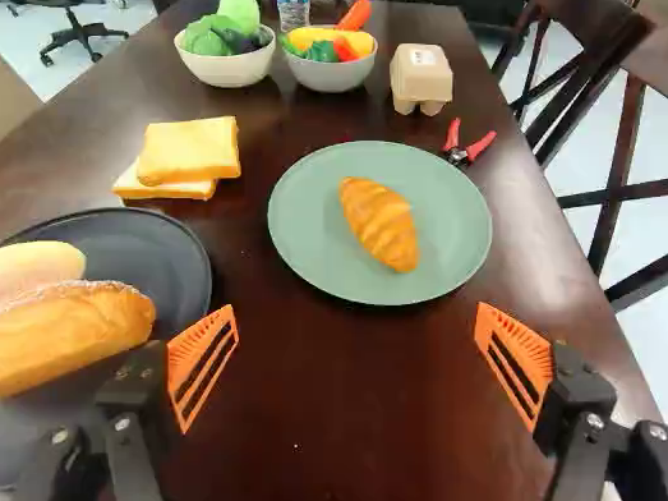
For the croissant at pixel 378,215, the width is 65 mm.
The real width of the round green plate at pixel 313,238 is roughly 255 mm.
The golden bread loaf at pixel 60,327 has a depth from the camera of 214 mm.
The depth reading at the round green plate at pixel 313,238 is 341 mm.
